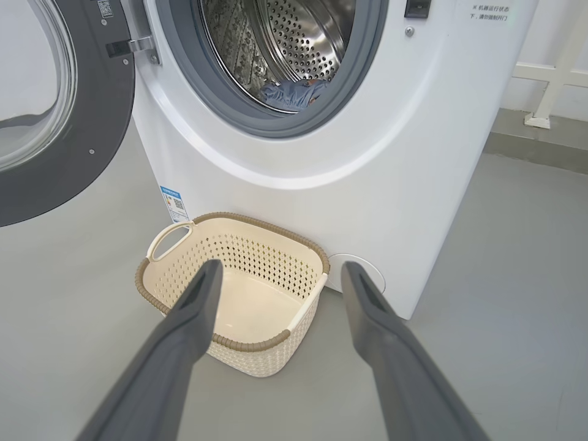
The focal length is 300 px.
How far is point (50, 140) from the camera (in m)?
0.42
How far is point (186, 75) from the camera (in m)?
0.45
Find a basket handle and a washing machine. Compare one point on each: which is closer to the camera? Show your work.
Basket handle: pixel (189, 224), depth ≈ 53.1 cm
Washing machine: pixel (342, 163), depth ≈ 38.6 cm
Compare the depths: 38.6 < 53.1
Answer: washing machine
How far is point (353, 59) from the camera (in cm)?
30.8
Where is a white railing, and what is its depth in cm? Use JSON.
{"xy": [559, 75], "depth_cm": 69.3}
